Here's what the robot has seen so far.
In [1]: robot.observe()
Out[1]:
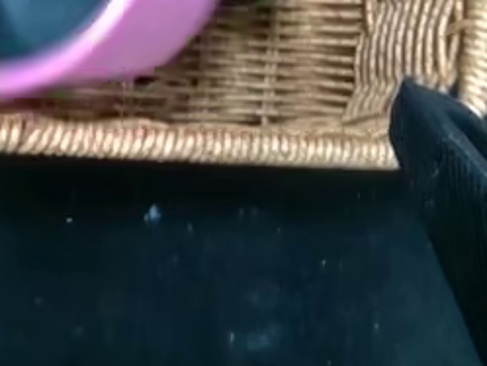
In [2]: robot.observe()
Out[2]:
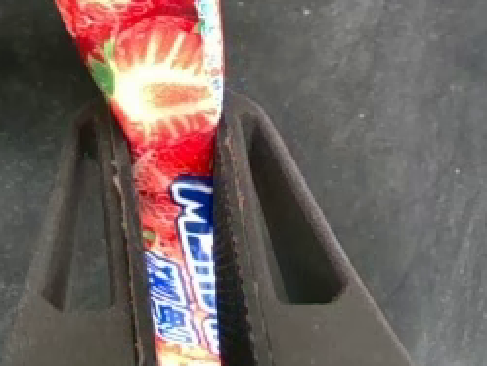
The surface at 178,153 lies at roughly 0.104 metres from the camera.
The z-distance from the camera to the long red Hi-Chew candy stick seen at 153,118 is 0.099 metres.
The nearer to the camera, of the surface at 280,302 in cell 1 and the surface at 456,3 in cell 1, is the surface at 456,3 in cell 1.
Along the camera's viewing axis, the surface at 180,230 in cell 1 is 0.246 metres out.
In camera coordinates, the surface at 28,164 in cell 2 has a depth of 0.131 metres.
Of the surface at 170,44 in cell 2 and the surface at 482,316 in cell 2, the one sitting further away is the surface at 482,316 in cell 2.
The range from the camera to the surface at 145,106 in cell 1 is 0.228 metres.
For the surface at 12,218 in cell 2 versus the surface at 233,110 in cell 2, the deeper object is the surface at 12,218 in cell 2.
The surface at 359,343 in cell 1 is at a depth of 0.277 metres.
